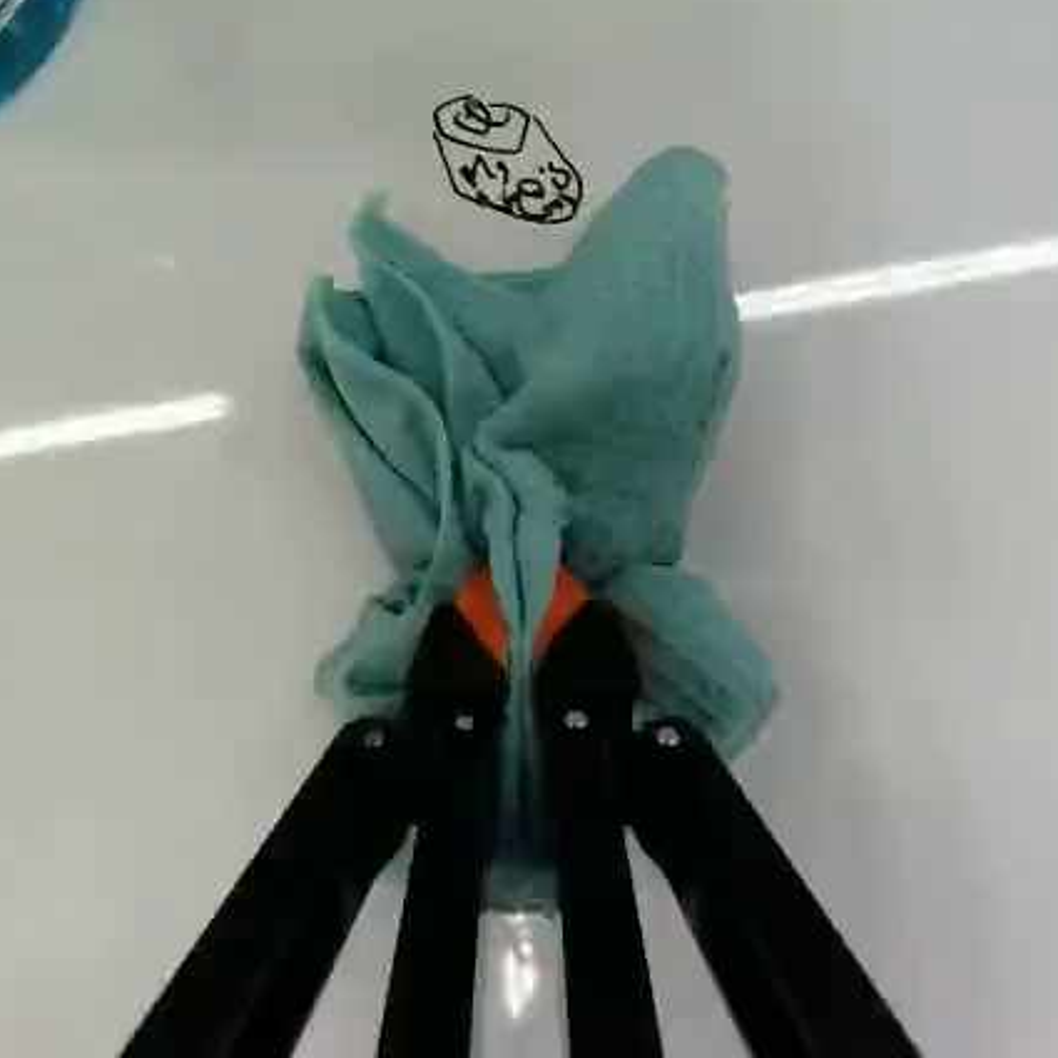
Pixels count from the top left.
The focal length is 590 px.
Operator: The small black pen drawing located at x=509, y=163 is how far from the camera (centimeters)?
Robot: 24.7
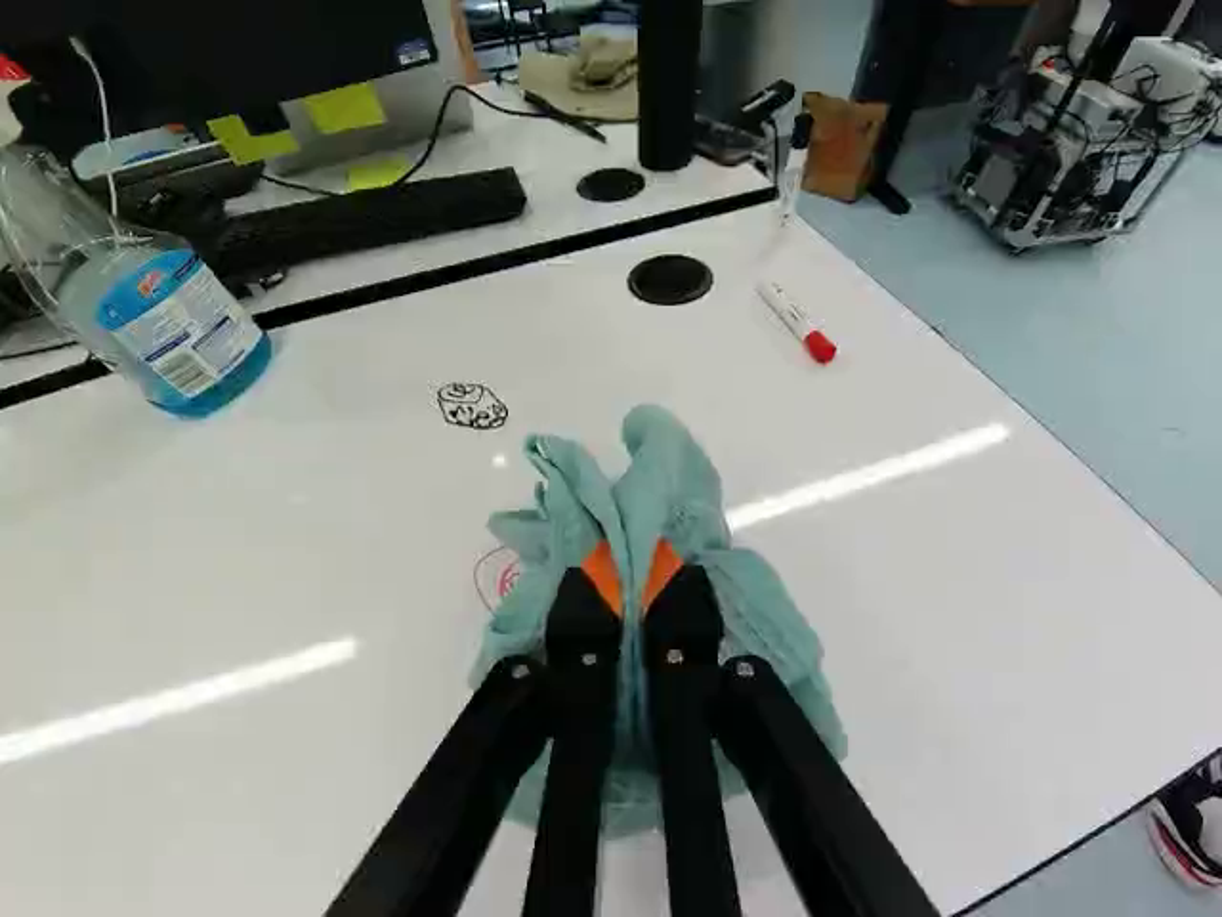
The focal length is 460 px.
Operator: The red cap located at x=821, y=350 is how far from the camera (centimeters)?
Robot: 39.1
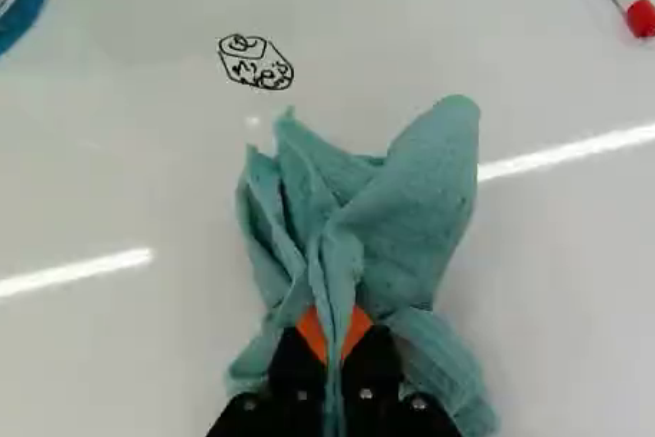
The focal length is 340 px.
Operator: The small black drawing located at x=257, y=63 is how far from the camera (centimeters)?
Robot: 28.0
